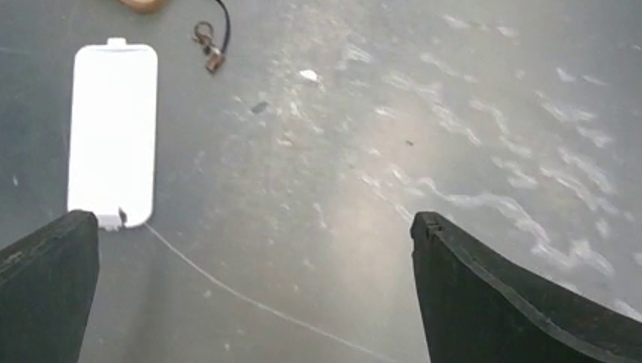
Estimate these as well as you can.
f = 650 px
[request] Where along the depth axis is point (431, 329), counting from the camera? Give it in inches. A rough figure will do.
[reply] Looks like 5 inches.
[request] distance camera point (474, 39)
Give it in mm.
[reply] The depth is 221 millimetres.
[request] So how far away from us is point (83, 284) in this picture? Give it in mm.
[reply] Depth: 138 millimetres.
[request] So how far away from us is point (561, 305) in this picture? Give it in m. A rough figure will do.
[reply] Depth: 0.09 metres.
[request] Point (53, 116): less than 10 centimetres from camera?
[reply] nope
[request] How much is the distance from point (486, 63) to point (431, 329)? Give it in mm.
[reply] About 115 millimetres, straight-line.
